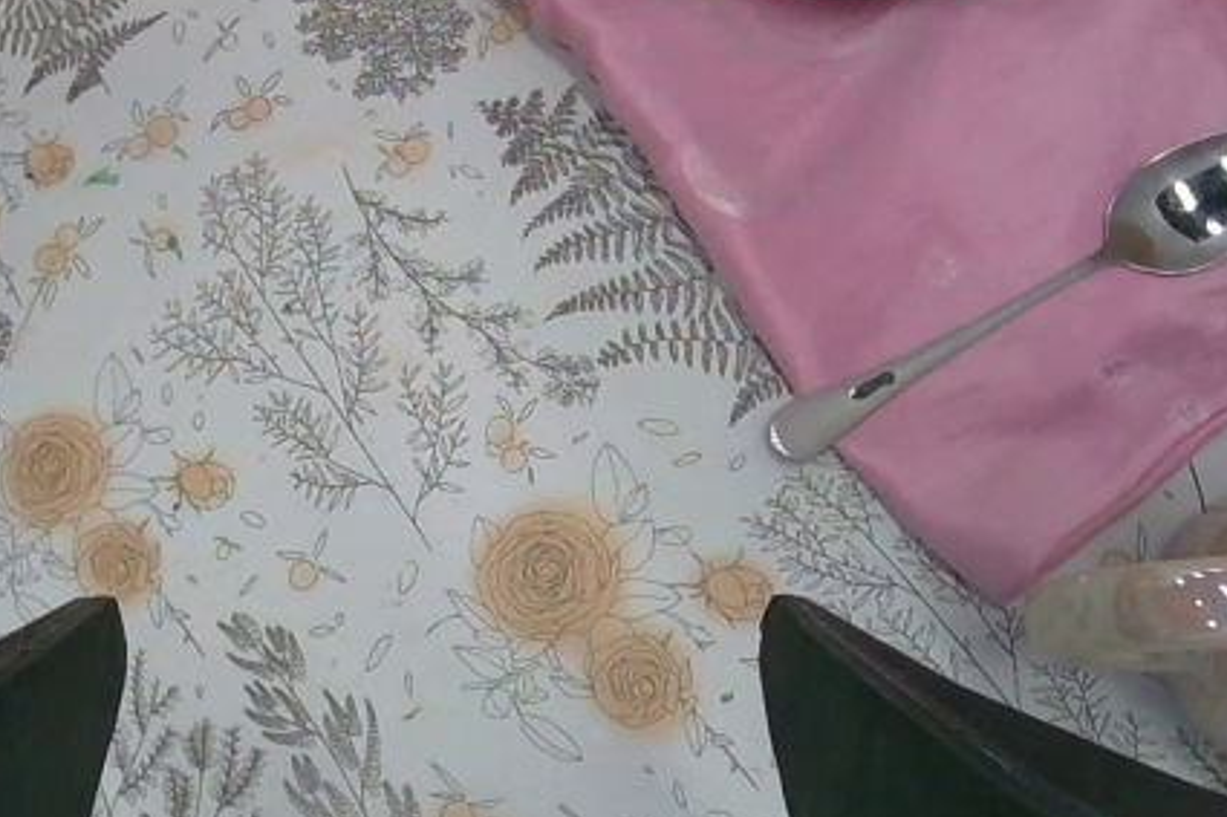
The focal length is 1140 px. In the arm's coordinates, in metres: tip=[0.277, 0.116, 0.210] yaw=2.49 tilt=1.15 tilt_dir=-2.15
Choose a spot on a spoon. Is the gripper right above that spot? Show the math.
Spoon: at (1193, 206)
Going straight down, the gripper lands at: (547, 720)
Gap right in the image ≈ 0.189 m
Gap up in the image ≈ 0.140 m
Image right, in the arm's axes = (cos(yaw), sin(yaw)) = (cos(2.49), sin(2.49)) = (-0.795, 0.606)
Image up, in the arm's axes = (-sin(yaw), cos(yaw)) = (-0.606, -0.795)
Move = gap right · image right + gap up · image up = 0.189 · (-0.795, 0.606) + 0.140 · (-0.606, -0.795) = (-0.235, 0.003) m
Goal = tip + move = (0.277, 0.116) + (-0.235, 0.003) = (0.042, 0.119) m
Distance to move = √((-0.235)² + 0.003²) = 0.235 m
Lined up (within 0.02 m)? 0.235 ≥ 0.02, so no
